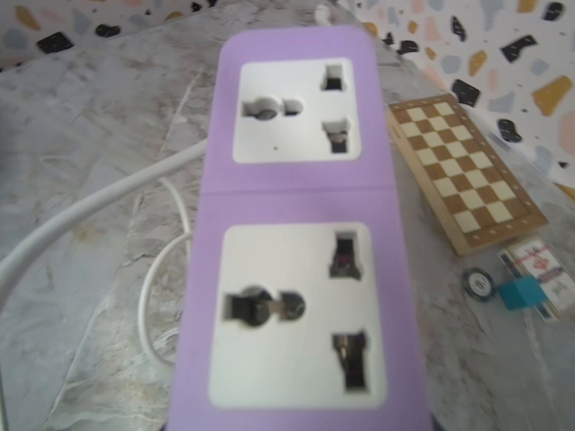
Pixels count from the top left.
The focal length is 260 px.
(1) Which is nearest the camera out of the surface at x=416, y=141 and the surface at x=218, y=113?
Solution: the surface at x=218, y=113
(2) How far does the surface at x=206, y=319 lie from the point of view of this shot?
Solution: 6.1 centimetres
(3) Give the depth of the surface at x=182, y=34 relative to the camera.
Solution: 54.0 centimetres
(4) Camera-to-surface at x=458, y=20 range?
Solution: 42.9 centimetres
(5) Looking at this photo, what's the depth of the surface at x=34, y=79?
Solution: 47.5 centimetres
(6) depth from camera for the surface at x=421, y=293
Solution: 31.4 centimetres
